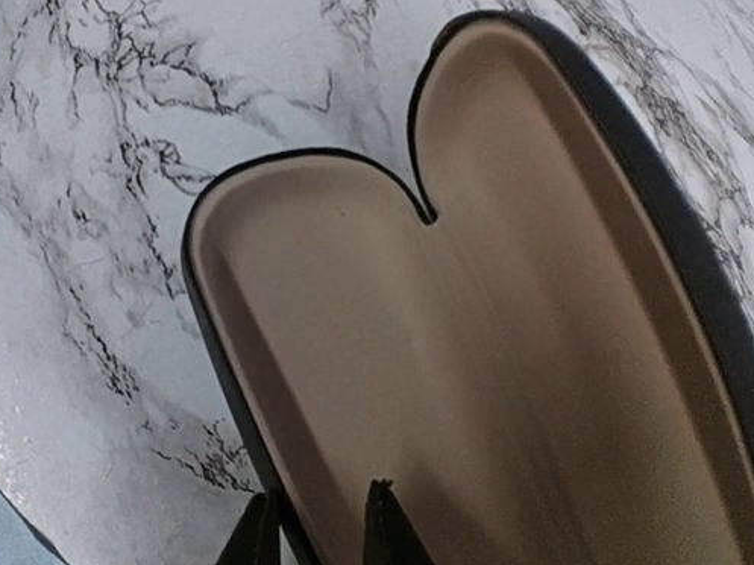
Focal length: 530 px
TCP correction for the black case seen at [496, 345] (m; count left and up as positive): -0.04, +0.02
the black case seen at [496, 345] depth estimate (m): 0.11
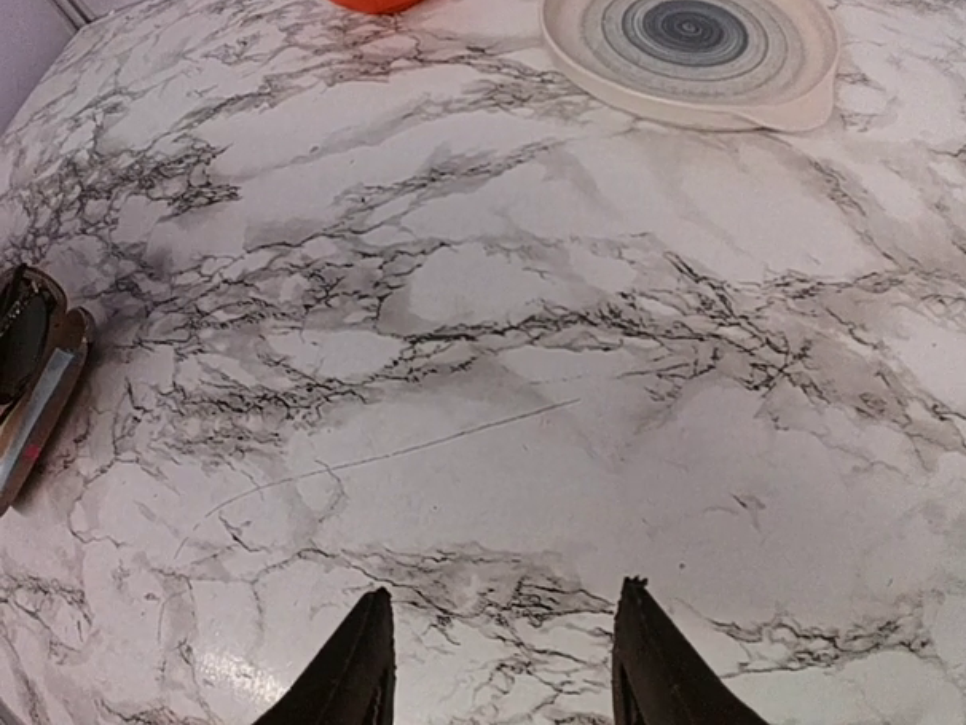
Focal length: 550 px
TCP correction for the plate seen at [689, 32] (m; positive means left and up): -0.12, +0.13
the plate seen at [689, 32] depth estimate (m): 0.29
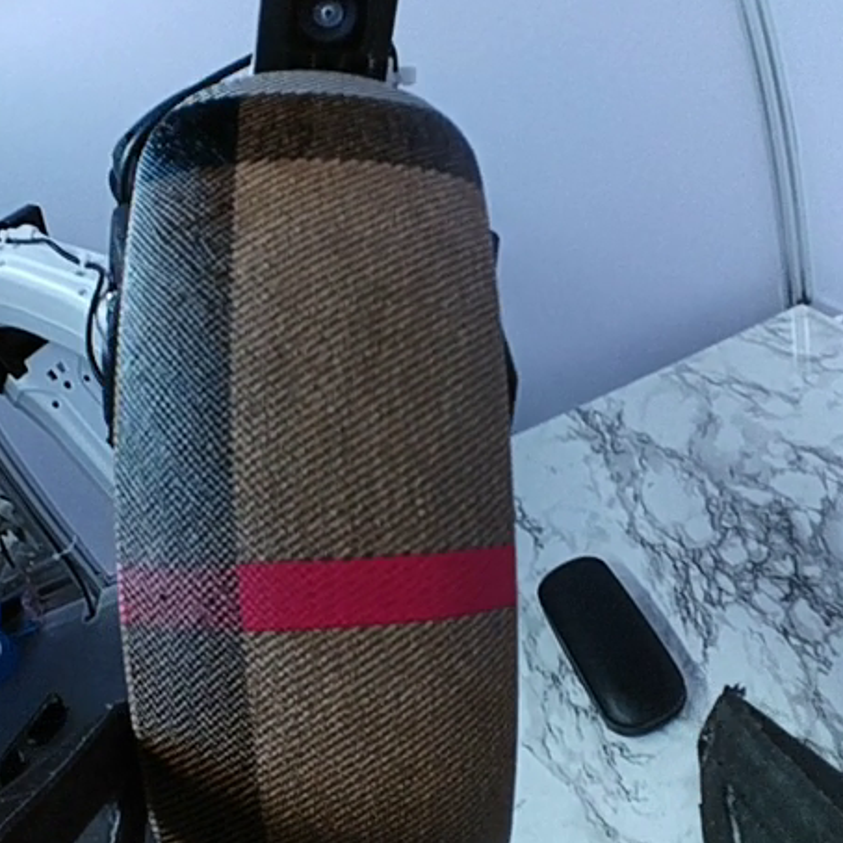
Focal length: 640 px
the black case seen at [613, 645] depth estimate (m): 0.41
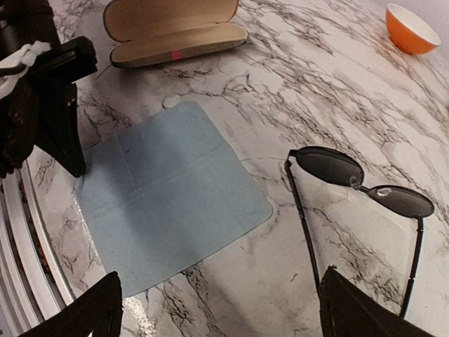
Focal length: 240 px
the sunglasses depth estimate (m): 0.17
